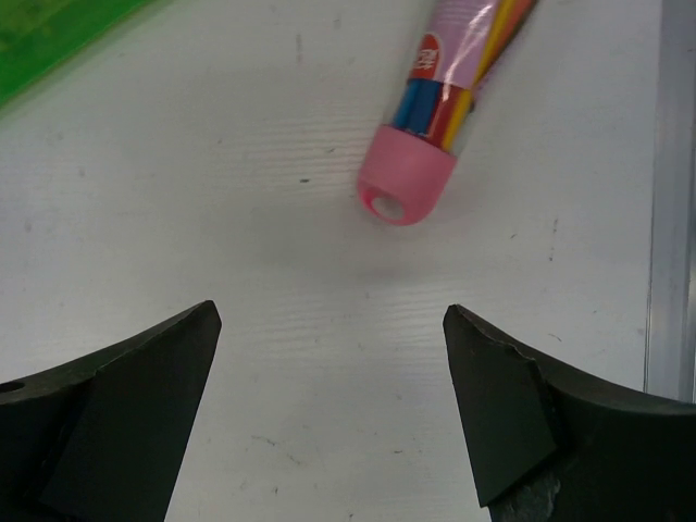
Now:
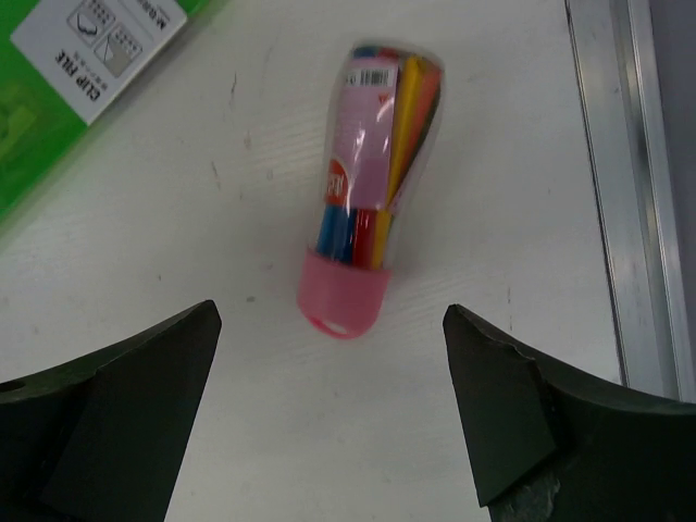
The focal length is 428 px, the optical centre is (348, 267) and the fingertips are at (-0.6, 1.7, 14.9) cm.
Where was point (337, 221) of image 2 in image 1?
[421, 94]
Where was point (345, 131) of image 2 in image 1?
[446, 6]
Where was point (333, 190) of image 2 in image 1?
[422, 64]
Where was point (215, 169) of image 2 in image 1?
[300, 42]
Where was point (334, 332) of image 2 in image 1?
[387, 218]
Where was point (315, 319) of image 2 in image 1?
[377, 189]
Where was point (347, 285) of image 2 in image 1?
[416, 158]
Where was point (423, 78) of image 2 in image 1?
out of view
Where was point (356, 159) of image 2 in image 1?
[452, 33]
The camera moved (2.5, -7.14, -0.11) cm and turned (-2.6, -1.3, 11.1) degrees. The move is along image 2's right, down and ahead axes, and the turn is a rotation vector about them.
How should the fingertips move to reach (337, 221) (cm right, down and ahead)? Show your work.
In image 1: (421, 94)
Lens distortion: small
Corrected for the turn = (421, 94) rotated by (2.6, 1.3, -11.1) degrees = (395, 58)
Parallax in y = 58 - 221 = -163 px
Pixels from centre = 58 - 267 = -209 px
Depth = (focal length * move down - pixels from centre * move ahead) / parallax = (428 * (-7.14) - (-209) * (-0.11)) / (-163) = (-3055.92 - 22.99) / (-163) = -3078.91 / (-163) = 18.9 cm
Right of the camera = (x - centre x) * depth / focal length = (337 - 348) * 18.9 / 428 = -0.5 cm
Down from the camera = (y - centre y) * depth / focal length = (221 - 267) * 18.9 / 428 = -2.0 cm
From the fingertips = (right, down, depth) - fingertips = (-0.5, -2.0, 18.9) - (-0.6, 1.7, 14.9) = (0.1, -3.7, 4.0) cm
Between the fingers? no
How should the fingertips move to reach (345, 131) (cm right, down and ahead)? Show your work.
In image 1: (446, 6)
Lens distortion: small
Corrected for the turn = (446, 6) rotated by (2.6, 1.3, -11.1) degrees = (403, -38)
Parallax in y = -38 - 131 = -169 px
Pixels from centre = -38 - 267 = -305 px
Depth = (focal length * move down - pixels from centre * move ahead) / parallax = (428 * (-7.14) - (-305) * (-0.11)) / (-169) = (-3055.92 - 33.55) / (-169) = -3089.47 / (-169) = 18.3 cm
Right of the camera = (x - centre x) * depth / focal length = (345 - 348) * 18.3 / 428 = -0.1 cm
Down from the camera = (y - centre y) * depth / focal length = (131 - 267) * 18.3 / 428 = -5.8 cm
From the fingertips = (right, down, depth) - fingertips = (-0.1, -5.8, 18.3) - (-0.6, 1.7, 14.9) = (0.5, -7.5, 3.4) cm
Between the fingers? no
